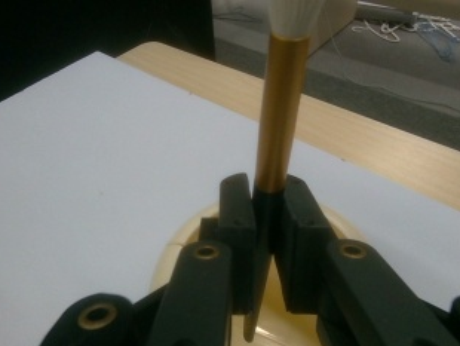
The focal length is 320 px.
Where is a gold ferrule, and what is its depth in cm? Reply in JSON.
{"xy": [288, 55], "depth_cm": 6.8}
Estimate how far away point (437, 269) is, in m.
0.231
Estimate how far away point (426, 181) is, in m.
0.308
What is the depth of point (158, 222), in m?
0.273
